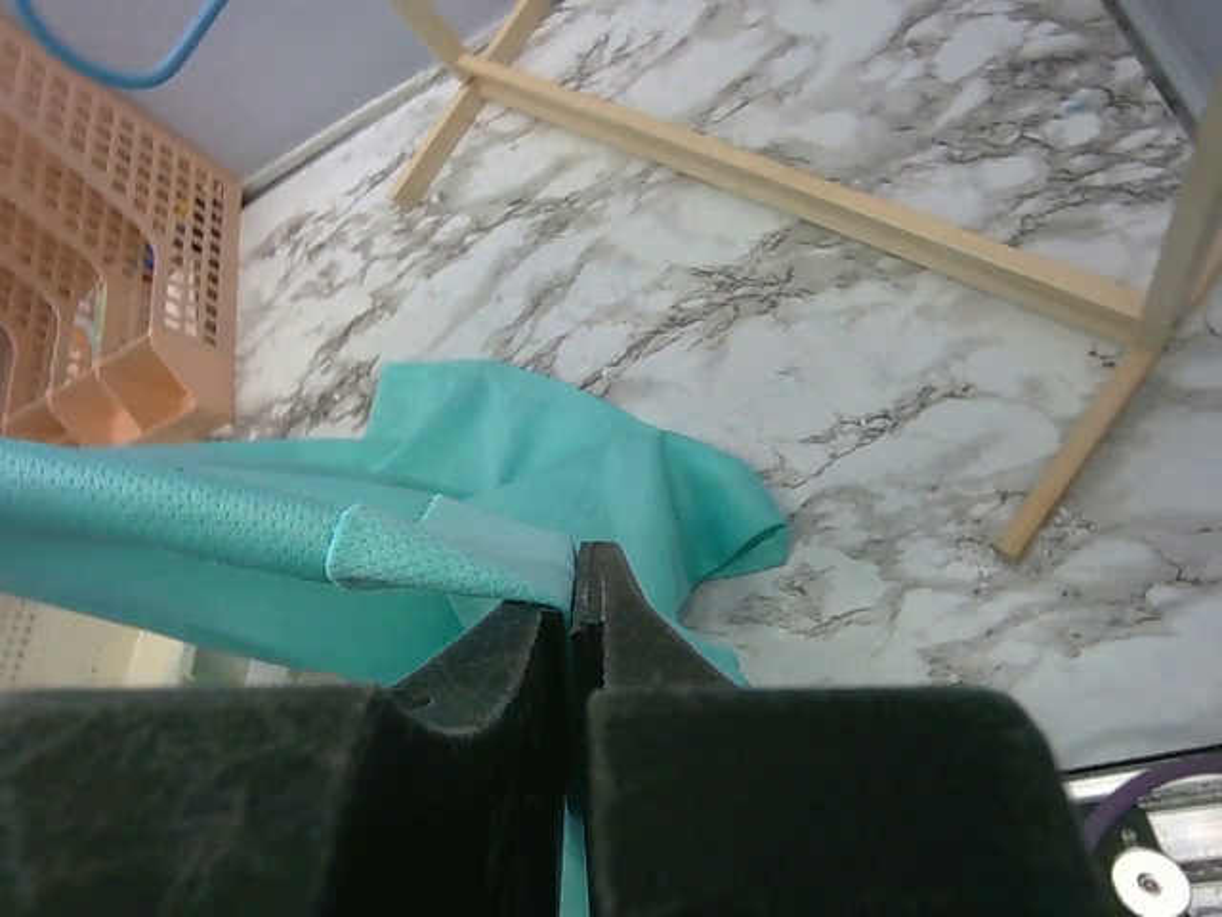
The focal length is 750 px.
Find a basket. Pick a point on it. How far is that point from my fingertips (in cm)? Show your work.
Where the fingertips would meet: at (580, 554), depth ≈ 14.9 cm
Basket: at (138, 276), depth ≈ 80.4 cm
Forward = object depth - fingertip depth = 80.4 - 14.9 = 65.5 cm
Right of the fingertips ≈ -50.8 cm
Down from the fingertips ≈ -21.9 cm
Straight-line distance = √(forward² + right² + down²) = √(65.5² + (-50.8)² + (-21.9)²) = 85.7 cm
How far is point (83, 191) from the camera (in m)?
0.776
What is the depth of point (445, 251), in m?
0.675
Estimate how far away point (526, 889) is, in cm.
7.0
